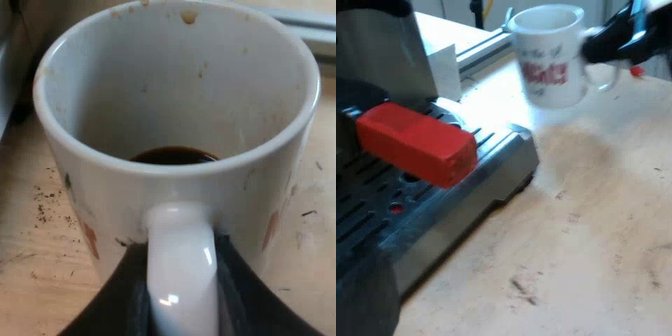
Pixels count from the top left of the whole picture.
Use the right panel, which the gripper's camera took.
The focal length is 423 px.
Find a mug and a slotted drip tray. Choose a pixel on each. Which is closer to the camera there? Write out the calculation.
Mug: pixel (551, 60), depth ≈ 45.6 cm
Slotted drip tray: pixel (450, 196), depth ≈ 34.0 cm
Comparison: 34.0 < 45.6
Answer: slotted drip tray
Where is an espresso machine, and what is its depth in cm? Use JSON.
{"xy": [379, 63], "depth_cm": 39.2}
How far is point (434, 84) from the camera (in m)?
0.466
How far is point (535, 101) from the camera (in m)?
0.516
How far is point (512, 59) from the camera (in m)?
0.675
